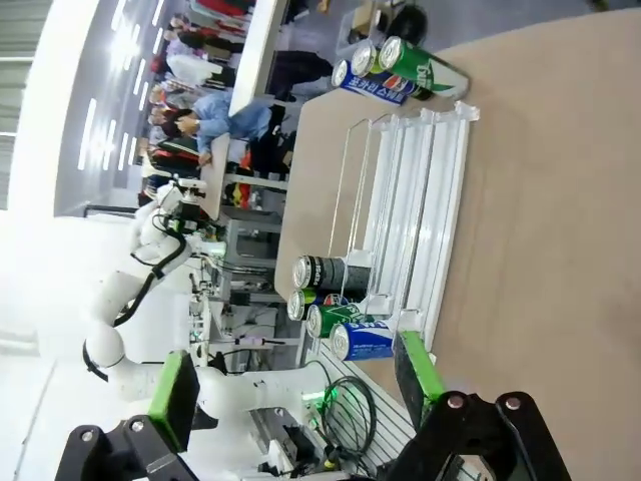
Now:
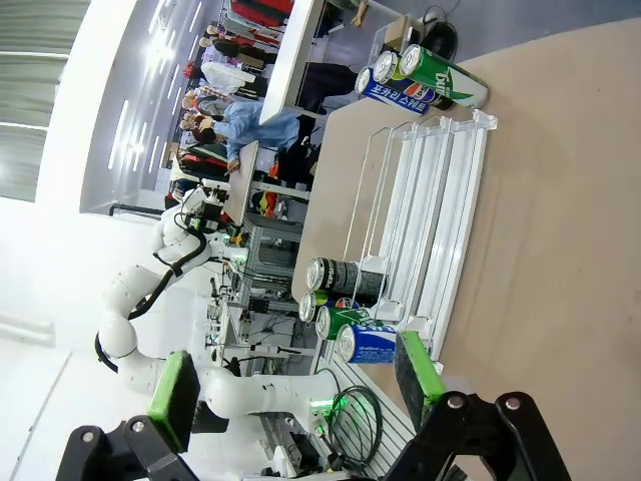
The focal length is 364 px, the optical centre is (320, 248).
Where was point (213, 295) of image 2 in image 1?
[194, 291]
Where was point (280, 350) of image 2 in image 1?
[265, 341]
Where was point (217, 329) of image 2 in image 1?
[200, 325]
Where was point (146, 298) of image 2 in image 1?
[130, 303]
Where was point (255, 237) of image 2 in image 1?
[232, 230]
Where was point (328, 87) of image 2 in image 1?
[296, 75]
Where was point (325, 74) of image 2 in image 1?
[293, 62]
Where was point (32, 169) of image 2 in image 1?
[2, 177]
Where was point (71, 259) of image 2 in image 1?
[49, 265]
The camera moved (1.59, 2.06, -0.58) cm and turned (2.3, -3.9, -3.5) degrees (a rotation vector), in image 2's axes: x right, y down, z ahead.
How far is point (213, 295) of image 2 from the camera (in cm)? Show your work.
Match in image 1: (194, 291)
Lens distortion: small
With the camera's turn undone = (194, 291) rotated by (-2.3, 3.9, 3.5) degrees = (218, 298)
Shift in x = 218 - 213 = 5 px, too small to triangulate
Depth by eye ≈ 310.0 cm
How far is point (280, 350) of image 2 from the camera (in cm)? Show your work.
Match in image 1: (265, 341)
Lens distortion: small
With the camera's turn undone = (265, 341) rotated by (-2.3, 3.9, 3.5) degrees = (284, 353)
Shift in x = 284 - 280 = 4 px, too small to triangulate
Depth by eye ≈ 309.2 cm
